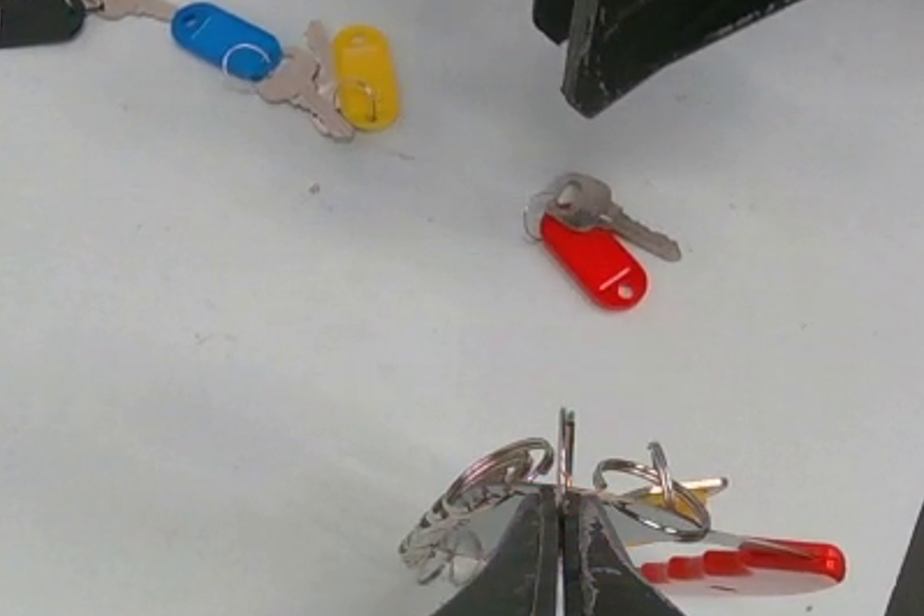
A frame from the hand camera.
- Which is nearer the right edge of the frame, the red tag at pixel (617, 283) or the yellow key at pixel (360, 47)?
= the red tag
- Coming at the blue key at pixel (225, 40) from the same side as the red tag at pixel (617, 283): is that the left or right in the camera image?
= right
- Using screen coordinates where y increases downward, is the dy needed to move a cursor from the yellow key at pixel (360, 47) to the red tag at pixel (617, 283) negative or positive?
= positive
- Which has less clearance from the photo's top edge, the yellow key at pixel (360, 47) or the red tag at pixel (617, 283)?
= the yellow key
